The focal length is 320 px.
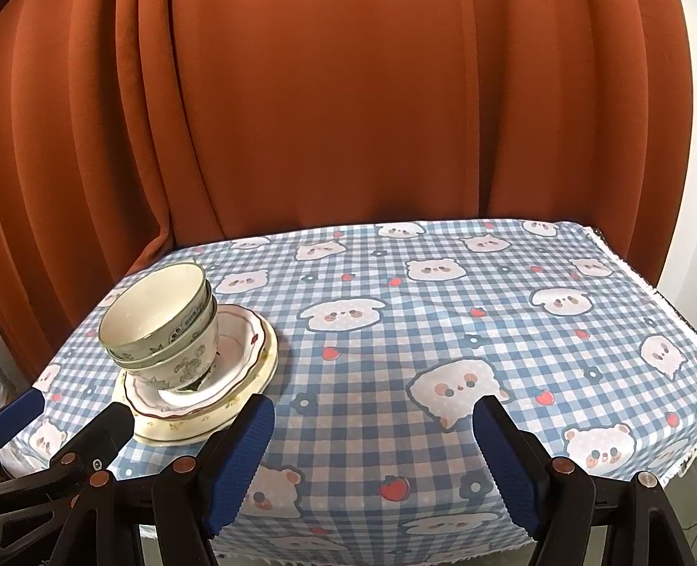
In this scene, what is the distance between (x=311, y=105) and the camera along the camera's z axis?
0.566 meters

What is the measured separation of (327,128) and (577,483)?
2.155 ft

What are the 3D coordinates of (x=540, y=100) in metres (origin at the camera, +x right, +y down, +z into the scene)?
(0.402, -0.414, 0.524)

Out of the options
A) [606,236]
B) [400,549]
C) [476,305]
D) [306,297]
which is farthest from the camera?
[606,236]

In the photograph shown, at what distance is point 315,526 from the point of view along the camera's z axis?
0.736 ft

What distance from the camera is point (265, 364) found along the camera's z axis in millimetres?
295

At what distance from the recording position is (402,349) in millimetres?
361

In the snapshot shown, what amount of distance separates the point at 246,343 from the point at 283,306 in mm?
137

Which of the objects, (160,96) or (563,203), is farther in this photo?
(563,203)

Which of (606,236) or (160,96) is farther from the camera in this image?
(606,236)

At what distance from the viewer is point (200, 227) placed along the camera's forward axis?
698 millimetres

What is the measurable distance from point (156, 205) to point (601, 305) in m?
0.892

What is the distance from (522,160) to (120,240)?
98.1cm

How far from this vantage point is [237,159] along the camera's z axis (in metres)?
0.623

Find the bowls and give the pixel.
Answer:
(159, 324)

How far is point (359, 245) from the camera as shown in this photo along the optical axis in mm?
629

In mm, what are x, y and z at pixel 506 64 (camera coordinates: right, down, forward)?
(316, -476, 501)

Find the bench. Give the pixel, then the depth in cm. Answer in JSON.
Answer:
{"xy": [572, 324], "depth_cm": 36.2}

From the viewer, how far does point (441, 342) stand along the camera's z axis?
1.191 ft
